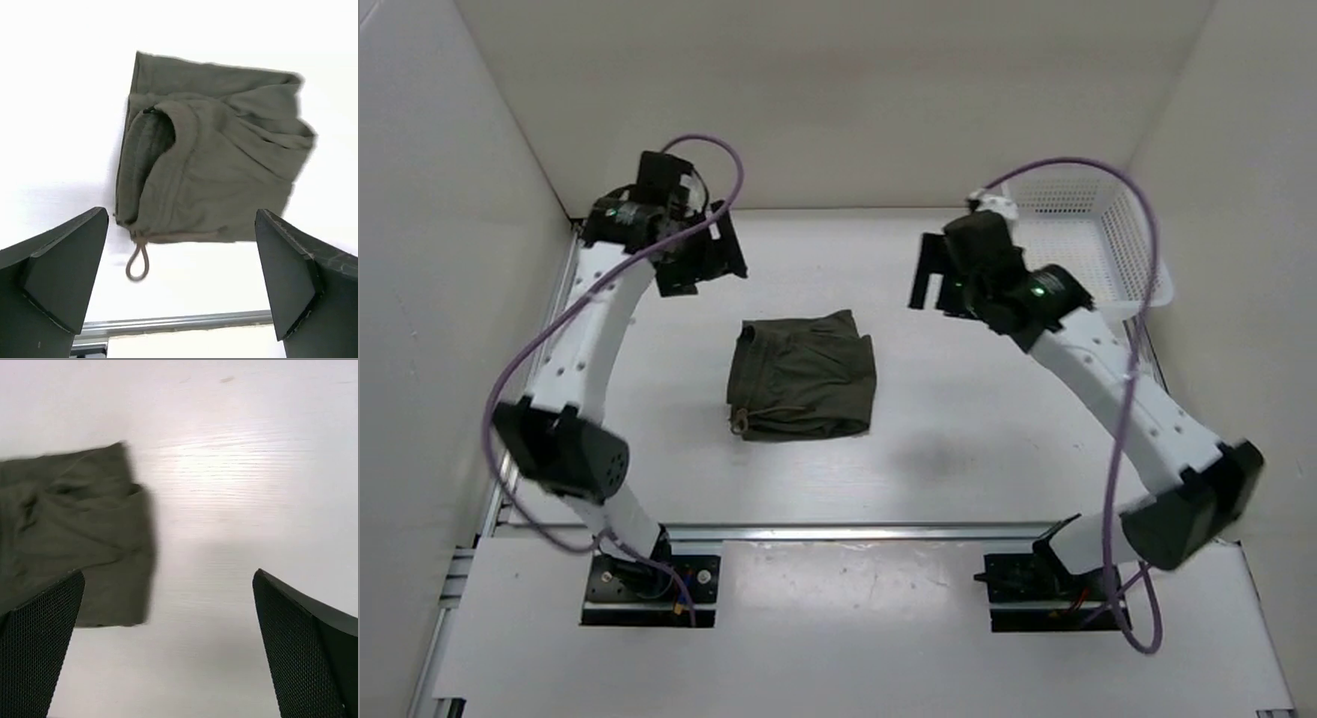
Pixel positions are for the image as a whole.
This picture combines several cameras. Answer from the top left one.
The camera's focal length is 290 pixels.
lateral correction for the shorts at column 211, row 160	right
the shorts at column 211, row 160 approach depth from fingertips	7.5 in
